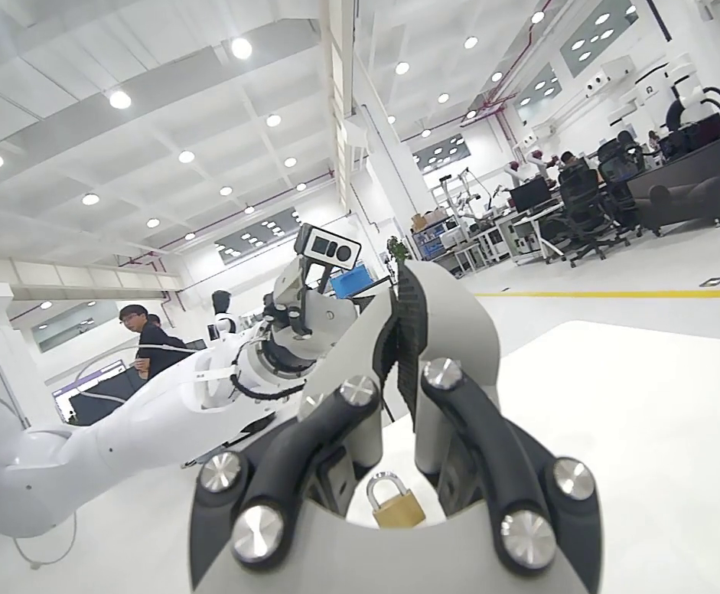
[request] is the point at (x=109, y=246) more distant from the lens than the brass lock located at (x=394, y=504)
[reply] yep
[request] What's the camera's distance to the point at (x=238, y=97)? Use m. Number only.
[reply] 4.134
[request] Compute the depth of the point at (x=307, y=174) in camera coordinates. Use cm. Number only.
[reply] 656.3
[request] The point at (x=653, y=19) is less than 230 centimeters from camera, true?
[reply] nope
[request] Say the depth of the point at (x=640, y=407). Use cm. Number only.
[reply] 34.4
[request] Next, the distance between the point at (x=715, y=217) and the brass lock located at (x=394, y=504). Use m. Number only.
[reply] 4.236
